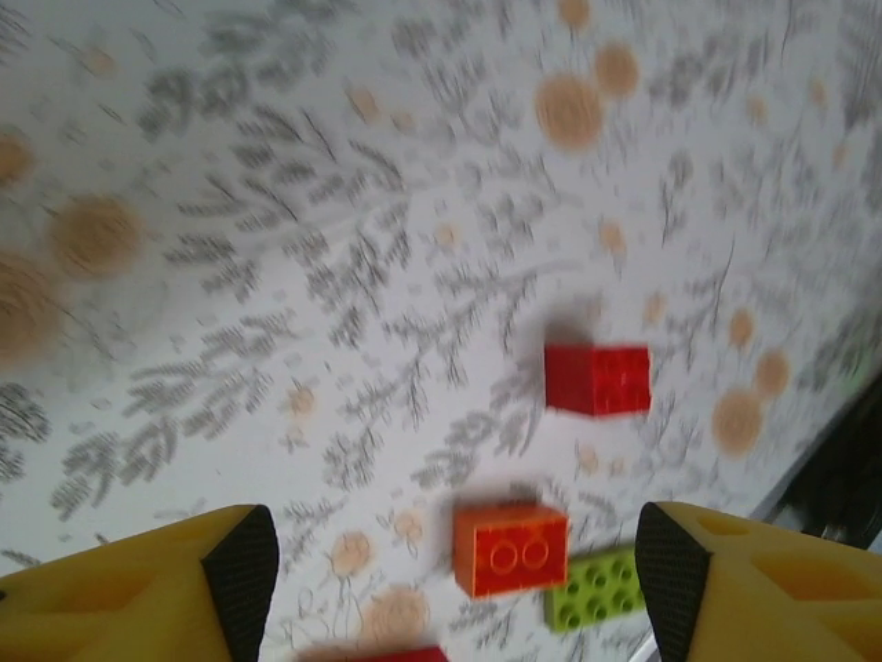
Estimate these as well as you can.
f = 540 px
Q: With scissors working up from the picture's bottom, which of the red brick at (596, 378) or the green brick at (596, 596) do they reach first?
[1] the red brick
[2] the green brick
A: [2] the green brick
Q: A hand reaching in from which edge of the photo is more likely to knock the green brick at (596, 596), right or left?
[1] right
[2] left
A: [1] right
Q: In image coordinates where y increases downward, which object has the bigger y value: the orange brick at (510, 548) or the red brick at (596, 378)?
[1] the red brick
[2] the orange brick
A: [2] the orange brick
